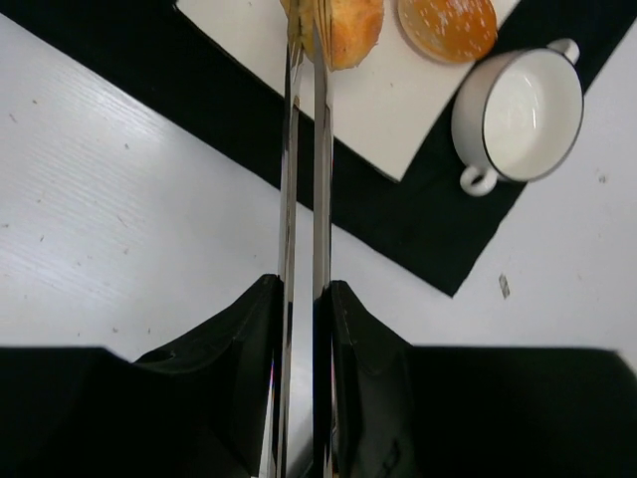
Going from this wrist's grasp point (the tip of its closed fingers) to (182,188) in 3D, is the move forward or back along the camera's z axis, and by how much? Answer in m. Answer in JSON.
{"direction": "forward", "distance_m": 0.156}

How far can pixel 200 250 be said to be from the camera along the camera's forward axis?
32.2cm

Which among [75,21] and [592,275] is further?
[592,275]

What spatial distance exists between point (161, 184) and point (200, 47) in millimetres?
104

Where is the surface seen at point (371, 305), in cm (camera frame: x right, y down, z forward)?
(5.3, 6.2, 38.9)

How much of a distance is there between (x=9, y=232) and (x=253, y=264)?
17.8cm

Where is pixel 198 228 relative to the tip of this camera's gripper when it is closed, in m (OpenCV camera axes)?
(-0.091, -0.028, 0.168)

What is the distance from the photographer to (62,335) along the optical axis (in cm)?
30.7

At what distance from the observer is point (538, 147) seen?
0.359 m

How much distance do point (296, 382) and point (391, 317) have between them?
11.6 cm

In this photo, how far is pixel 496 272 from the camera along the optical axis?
42.7cm

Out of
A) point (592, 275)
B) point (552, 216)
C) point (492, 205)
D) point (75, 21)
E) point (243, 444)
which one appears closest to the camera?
point (243, 444)

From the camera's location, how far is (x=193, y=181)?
306 mm

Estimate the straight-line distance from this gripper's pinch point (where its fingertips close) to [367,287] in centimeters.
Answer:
24.0

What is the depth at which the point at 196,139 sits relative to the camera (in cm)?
29.9

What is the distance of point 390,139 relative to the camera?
326mm

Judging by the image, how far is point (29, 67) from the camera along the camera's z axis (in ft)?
0.839

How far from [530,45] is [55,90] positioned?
0.392 metres

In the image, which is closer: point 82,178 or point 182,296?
point 82,178

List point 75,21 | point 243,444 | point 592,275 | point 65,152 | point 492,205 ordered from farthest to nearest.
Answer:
point 592,275, point 492,205, point 65,152, point 75,21, point 243,444

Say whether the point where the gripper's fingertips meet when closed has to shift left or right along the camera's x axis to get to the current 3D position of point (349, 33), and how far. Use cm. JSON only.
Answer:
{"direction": "right", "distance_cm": 2.2}

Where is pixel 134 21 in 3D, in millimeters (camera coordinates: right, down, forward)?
(-124, -150, 262)

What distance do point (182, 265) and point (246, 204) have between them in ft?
0.237

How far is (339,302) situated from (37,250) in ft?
0.897

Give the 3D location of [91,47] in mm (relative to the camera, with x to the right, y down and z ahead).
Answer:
(-153, -131, 260)

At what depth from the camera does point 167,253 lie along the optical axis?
31.5 centimetres
